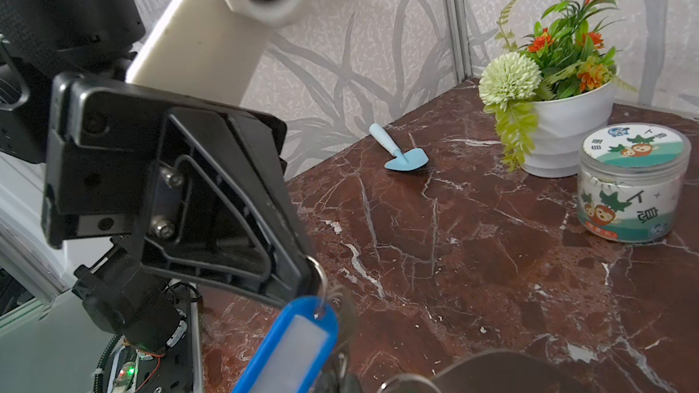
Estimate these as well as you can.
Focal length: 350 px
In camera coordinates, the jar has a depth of 328 millimeters.
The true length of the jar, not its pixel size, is 115 millimeters.
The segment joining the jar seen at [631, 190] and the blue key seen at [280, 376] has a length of 379 millimeters.
